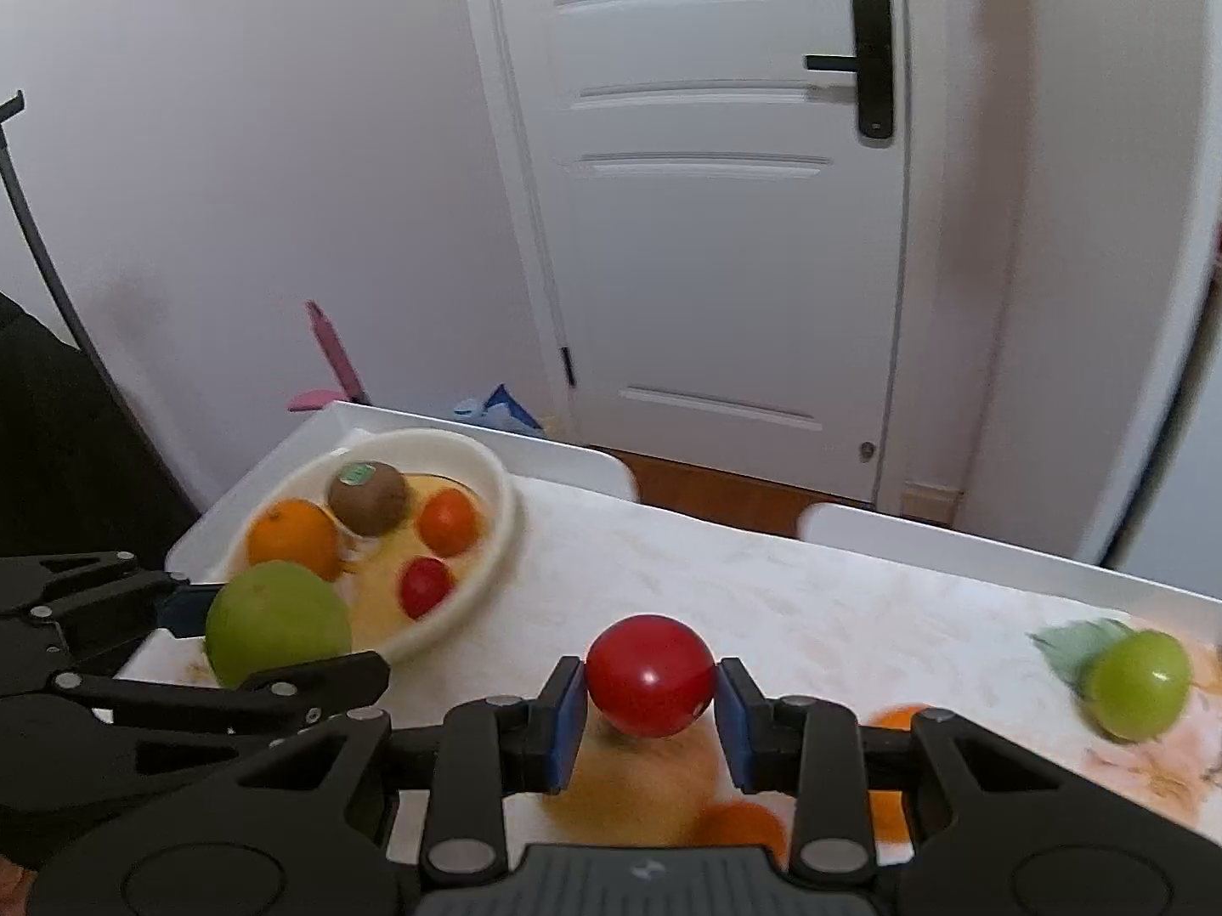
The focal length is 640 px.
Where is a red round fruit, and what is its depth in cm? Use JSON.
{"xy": [651, 676], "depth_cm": 13.1}
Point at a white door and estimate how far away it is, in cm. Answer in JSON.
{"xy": [723, 256], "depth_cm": 113.1}
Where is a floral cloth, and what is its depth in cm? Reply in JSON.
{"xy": [808, 587], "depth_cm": 32.4}
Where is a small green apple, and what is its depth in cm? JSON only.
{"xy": [1139, 685], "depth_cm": 20.7}
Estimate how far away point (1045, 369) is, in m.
0.532
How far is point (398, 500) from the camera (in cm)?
37.8
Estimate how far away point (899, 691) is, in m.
0.273
